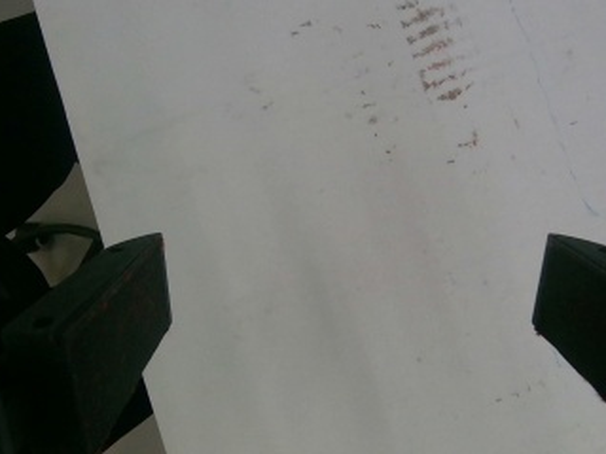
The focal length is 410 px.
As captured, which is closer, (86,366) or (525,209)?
(86,366)

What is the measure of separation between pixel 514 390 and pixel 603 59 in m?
0.23

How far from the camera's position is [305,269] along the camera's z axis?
261mm

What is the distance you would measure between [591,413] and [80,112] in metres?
0.38

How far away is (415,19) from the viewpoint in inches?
10.65

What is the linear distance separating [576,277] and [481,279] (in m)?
0.19

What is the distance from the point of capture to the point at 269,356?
10.16 inches

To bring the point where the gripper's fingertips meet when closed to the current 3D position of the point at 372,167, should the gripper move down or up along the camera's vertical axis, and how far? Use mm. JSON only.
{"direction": "up", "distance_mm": 45}

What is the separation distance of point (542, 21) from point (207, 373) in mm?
320

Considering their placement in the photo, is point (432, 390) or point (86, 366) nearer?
point (86, 366)

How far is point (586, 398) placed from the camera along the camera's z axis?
0.859ft

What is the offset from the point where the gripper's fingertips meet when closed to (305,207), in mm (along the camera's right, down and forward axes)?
(-9, -19, 150)

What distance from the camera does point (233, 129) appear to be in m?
0.26

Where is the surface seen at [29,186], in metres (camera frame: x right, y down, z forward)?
(-0.308, -0.046, 0.467)

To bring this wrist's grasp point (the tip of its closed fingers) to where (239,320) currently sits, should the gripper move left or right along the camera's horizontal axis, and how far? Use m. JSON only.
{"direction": "left", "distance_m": 0.051}

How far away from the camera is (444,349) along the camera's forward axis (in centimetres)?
26.1

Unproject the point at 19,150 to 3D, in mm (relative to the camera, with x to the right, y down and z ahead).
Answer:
(-302, -82, 442)

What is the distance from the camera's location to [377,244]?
10.35 inches

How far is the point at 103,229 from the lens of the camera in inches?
10.18

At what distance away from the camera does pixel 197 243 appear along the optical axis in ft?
0.85

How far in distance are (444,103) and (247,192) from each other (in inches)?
5.57

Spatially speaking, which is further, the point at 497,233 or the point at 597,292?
the point at 497,233

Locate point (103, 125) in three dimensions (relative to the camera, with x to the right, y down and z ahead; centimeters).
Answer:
(-12.6, -6.4, 26.1)

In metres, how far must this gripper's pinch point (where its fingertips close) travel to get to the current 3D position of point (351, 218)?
0.15

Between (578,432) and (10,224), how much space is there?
567 millimetres
